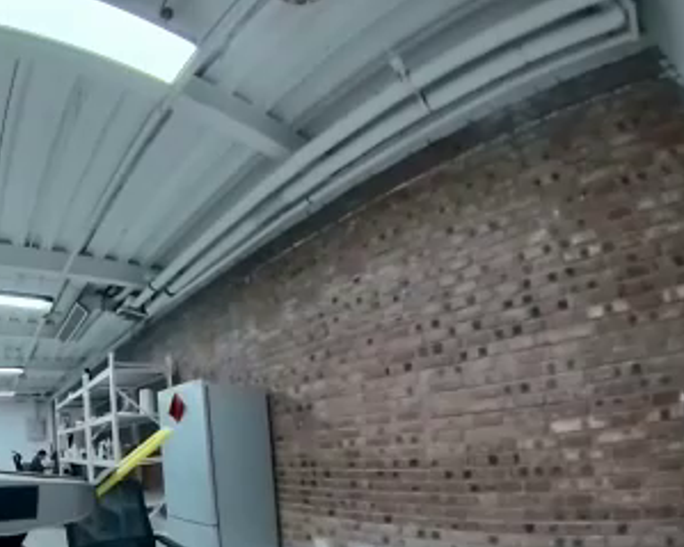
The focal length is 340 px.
Checking pixel <392, 463> against pixel <3, 266>, the one with less depth is pixel <392, 463>.
In camera coordinates, pixel <193, 186> has a depth of 2.33 m.
A string stretched from pixel <325, 440> to pixel <392, 463> would measure 0.42 m.
Pixel <26, 230> is at a depth of 2.00 m.
The camera depth at pixel <21, 392> is 3.36 m.
Pixel <8, 328> is at a depth of 2.85 m.
Looking through the camera, pixel <325, 440> is about 1.83 m away.
